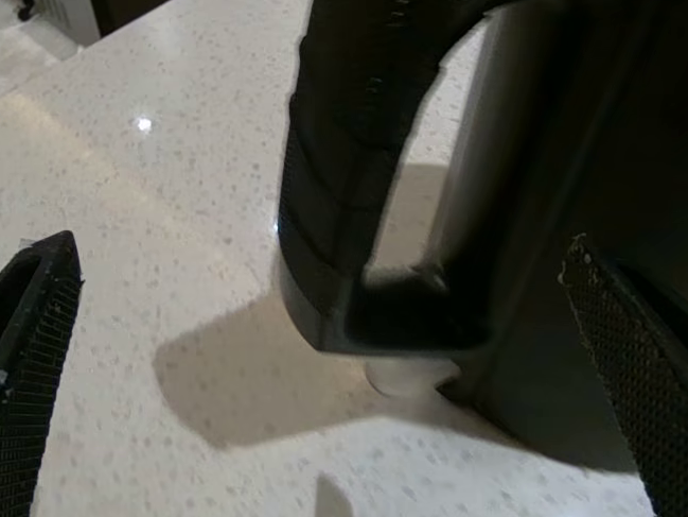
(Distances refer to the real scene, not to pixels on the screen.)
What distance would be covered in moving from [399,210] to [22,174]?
17.7 cm

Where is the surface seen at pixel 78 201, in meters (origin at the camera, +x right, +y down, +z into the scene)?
(-0.122, -0.026, 0.305)

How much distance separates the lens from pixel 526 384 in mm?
219

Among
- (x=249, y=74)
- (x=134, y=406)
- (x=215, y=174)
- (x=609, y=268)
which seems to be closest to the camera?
(x=609, y=268)

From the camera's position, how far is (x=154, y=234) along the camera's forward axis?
295mm

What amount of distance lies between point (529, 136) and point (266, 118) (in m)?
0.199

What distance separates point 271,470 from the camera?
0.759ft

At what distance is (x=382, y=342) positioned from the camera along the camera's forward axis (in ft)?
0.633

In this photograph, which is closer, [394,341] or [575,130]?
[575,130]

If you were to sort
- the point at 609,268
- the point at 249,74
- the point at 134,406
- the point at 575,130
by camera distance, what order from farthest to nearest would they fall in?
1. the point at 249,74
2. the point at 134,406
3. the point at 575,130
4. the point at 609,268

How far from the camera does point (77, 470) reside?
0.743 feet

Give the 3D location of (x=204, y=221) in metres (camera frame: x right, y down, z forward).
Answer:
(-0.063, -0.016, 0.301)

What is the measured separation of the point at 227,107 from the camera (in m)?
0.346

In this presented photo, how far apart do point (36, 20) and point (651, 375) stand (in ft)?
6.287

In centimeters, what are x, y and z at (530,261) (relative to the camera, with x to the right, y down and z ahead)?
(4.8, 0.1, 18.6)

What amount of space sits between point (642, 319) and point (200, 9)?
355 millimetres

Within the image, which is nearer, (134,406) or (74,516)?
(74,516)

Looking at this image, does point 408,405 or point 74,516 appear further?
point 408,405

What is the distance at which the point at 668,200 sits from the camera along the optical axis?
157 mm

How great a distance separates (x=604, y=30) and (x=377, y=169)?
0.050m

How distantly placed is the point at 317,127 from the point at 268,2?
29.4 cm

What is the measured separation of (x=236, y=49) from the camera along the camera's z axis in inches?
14.76

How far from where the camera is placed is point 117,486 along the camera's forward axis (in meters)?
0.224
